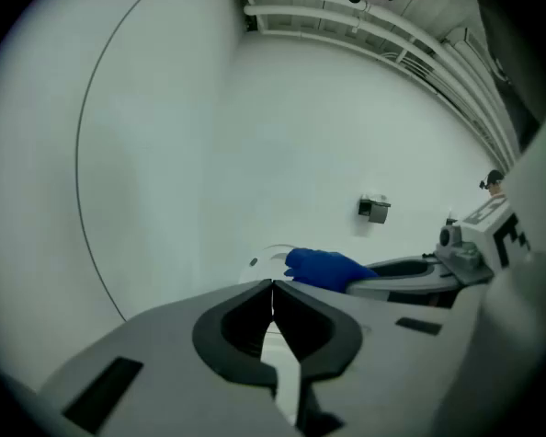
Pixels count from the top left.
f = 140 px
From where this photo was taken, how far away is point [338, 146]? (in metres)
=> 0.79
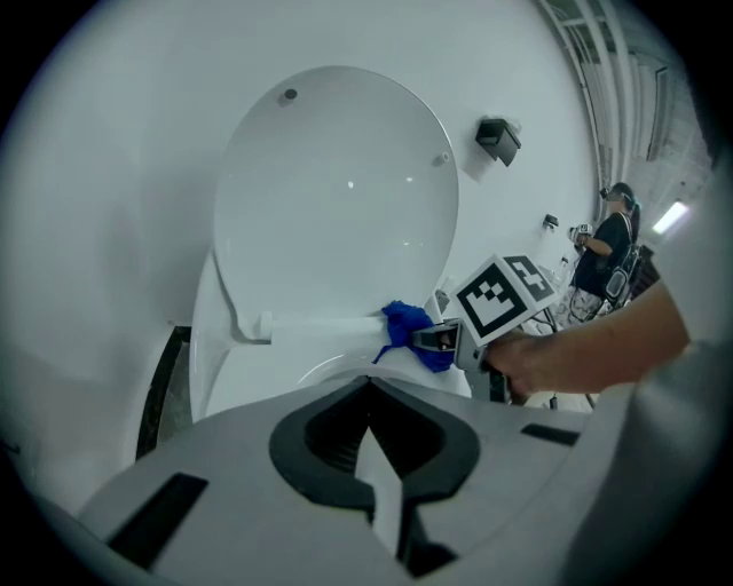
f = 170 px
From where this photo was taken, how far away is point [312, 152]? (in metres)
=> 0.17
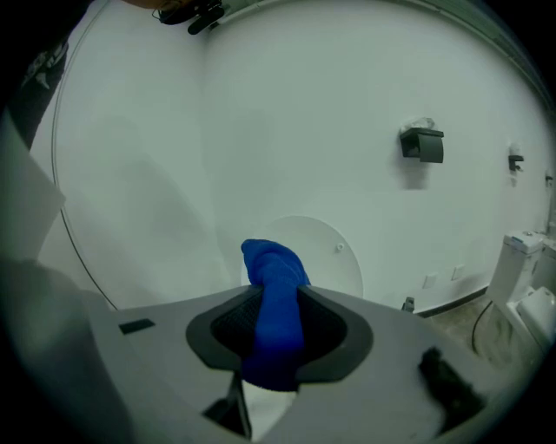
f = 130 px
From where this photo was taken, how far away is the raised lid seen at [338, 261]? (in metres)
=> 0.32
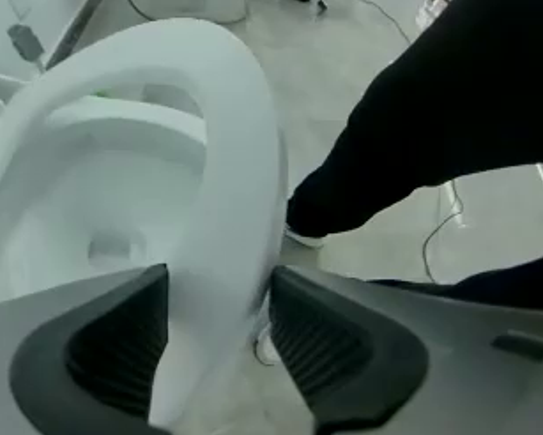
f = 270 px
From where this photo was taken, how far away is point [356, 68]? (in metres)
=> 1.01
